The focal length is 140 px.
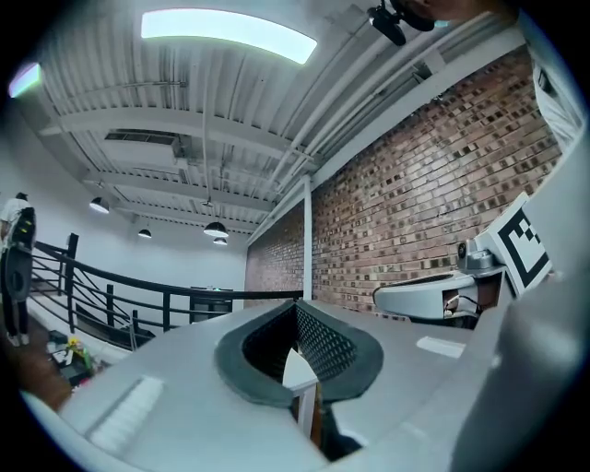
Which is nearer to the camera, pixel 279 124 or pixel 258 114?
pixel 258 114

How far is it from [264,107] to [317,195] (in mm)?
1351

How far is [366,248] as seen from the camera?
109.5 centimetres

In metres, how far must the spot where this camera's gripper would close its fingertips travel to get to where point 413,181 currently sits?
1.157

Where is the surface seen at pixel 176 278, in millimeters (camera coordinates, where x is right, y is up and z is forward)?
(-4574, -1745, 4286)

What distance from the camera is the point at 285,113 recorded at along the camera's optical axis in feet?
4.651

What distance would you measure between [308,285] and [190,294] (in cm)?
123.8

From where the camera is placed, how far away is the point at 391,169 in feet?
3.099

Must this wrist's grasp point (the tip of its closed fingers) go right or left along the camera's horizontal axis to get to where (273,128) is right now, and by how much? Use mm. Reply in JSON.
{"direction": "left", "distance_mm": 303}

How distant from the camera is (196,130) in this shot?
1.217 meters

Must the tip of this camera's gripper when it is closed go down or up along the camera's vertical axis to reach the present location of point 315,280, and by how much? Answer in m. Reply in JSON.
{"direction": "down", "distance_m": 0.519}

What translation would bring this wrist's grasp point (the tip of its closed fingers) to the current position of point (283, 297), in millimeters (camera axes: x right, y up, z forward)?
(-141, -690, 1429)

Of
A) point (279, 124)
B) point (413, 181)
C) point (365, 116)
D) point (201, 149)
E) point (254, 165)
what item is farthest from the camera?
point (254, 165)

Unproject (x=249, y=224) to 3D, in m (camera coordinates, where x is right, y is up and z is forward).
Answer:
(-1.730, 0.360, 5.135)

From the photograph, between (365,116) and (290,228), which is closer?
(365,116)

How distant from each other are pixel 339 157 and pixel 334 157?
0.119m

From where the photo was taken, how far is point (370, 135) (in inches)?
44.90

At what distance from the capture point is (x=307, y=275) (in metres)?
1.529

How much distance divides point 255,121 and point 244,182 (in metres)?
1.328

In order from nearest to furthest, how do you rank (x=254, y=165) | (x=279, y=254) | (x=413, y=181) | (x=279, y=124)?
(x=413, y=181)
(x=279, y=124)
(x=254, y=165)
(x=279, y=254)

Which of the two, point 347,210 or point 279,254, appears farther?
point 279,254

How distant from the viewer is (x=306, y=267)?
5.107 ft

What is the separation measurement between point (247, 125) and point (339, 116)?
1186 mm

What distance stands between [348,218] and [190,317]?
682.5 cm

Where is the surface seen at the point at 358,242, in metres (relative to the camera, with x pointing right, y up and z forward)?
(0.568, -0.081, 1.183)

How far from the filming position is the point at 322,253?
161.3cm

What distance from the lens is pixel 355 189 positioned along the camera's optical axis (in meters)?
1.286
